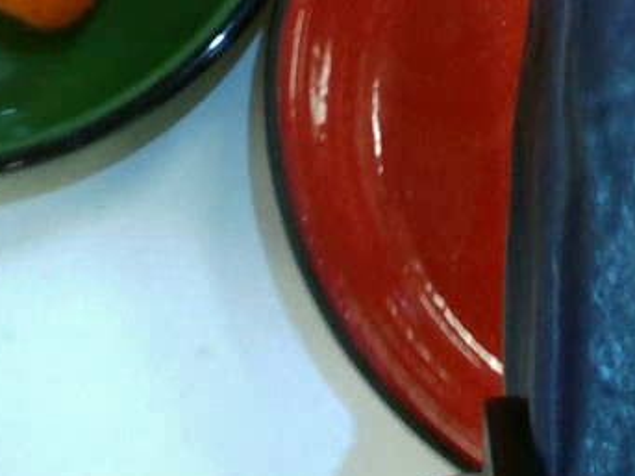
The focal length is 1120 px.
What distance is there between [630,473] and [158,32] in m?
0.211

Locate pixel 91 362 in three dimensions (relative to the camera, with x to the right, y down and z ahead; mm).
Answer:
(-62, 34, 315)

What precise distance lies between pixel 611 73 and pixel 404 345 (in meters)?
0.138

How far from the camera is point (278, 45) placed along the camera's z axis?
0.293m

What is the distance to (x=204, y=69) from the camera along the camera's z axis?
301mm

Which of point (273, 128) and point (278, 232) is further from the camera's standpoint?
point (278, 232)

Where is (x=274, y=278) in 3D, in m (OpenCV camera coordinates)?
(-0.012, 0.012, 0.318)

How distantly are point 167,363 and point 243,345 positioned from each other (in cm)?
2.1

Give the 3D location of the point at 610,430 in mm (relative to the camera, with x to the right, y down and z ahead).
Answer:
(39, 26, 148)

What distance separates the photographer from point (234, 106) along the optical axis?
0.328 meters

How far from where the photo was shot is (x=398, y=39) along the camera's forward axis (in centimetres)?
32.1

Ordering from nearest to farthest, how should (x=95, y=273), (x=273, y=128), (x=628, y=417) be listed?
(x=628, y=417) < (x=273, y=128) < (x=95, y=273)

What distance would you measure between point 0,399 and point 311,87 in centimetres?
11.9

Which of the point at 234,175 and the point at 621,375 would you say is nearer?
the point at 621,375

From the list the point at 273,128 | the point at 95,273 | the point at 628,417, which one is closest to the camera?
the point at 628,417

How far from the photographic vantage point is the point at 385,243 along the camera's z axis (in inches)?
12.09

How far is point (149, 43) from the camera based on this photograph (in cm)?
31.7

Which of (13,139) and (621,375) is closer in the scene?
(621,375)

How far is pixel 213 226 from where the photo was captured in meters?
0.321

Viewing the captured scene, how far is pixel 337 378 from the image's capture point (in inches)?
12.26

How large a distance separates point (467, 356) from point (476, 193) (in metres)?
0.048

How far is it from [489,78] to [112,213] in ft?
0.375

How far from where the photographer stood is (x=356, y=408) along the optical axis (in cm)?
31.0
